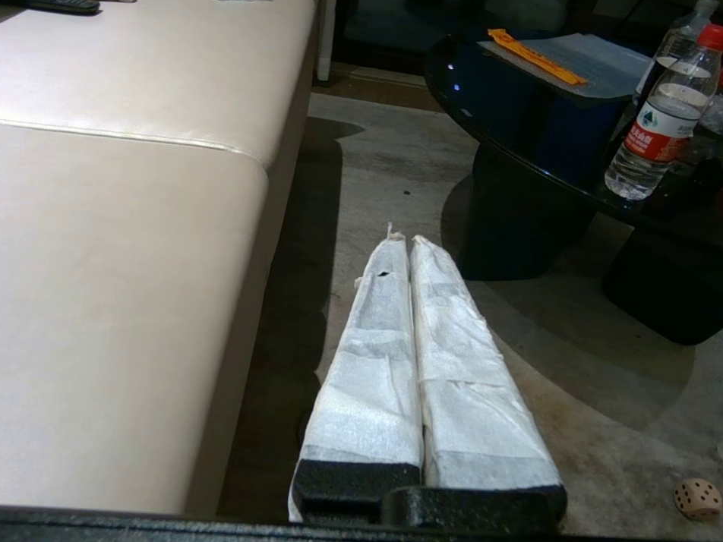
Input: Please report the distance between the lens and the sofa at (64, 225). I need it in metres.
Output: 0.454
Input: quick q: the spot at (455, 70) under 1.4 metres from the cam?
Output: yes
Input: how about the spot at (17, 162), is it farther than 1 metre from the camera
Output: no
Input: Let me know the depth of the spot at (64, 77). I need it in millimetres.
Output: 699
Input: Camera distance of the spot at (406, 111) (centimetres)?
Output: 182.5
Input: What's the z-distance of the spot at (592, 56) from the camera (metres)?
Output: 1.162
